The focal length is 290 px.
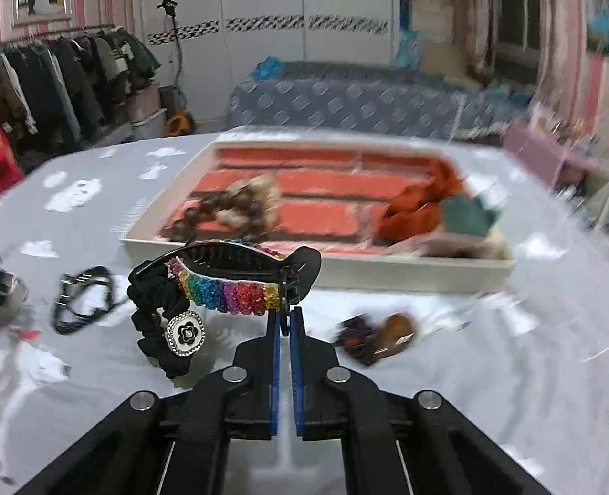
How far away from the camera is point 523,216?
1.001 feet

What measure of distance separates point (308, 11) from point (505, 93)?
7.344 feet

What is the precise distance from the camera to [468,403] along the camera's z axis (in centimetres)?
14.3

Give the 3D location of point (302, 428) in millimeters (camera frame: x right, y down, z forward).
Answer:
(0, 45, 64)

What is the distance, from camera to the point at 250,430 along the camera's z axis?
63 millimetres

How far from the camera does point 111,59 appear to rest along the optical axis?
1.49 metres

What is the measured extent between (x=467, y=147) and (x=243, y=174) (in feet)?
1.40

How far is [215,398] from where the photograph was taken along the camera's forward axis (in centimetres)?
6.6

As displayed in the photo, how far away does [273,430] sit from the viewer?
6.4 cm

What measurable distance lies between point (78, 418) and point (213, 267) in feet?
0.47

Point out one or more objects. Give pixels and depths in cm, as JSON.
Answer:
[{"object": "black scrunchie", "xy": [156, 322], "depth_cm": 13.6}, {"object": "rainbow-beaded black hair clip", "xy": [232, 285], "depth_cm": 12.5}]

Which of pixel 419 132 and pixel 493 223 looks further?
pixel 419 132

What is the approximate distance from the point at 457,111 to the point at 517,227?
4.827 ft

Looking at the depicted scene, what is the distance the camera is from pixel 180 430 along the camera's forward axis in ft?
0.17

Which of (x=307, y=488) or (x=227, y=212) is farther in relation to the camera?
(x=227, y=212)

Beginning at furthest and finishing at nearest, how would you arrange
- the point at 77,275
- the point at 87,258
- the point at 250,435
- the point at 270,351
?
the point at 87,258 > the point at 77,275 > the point at 270,351 > the point at 250,435

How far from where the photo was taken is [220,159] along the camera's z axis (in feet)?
1.35

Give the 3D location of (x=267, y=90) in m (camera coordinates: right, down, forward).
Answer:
(-0.178, -0.800, 1.343)
